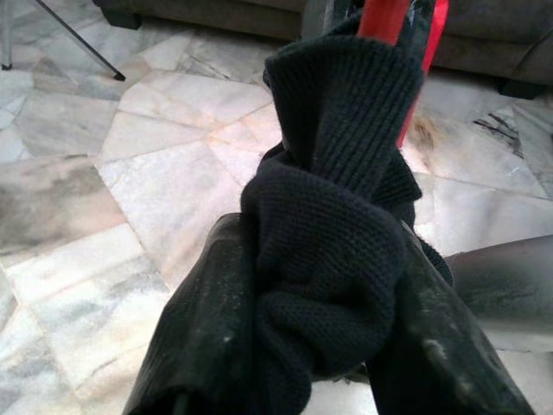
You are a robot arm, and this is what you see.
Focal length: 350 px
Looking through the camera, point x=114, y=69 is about 118.1 centimetres away.
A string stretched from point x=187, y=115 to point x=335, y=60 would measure 118.7 centimetres.
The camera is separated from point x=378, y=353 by 6.1 centimetres.
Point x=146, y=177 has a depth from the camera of 101.3 centimetres.
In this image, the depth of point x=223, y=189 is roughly 103.0 centimetres.
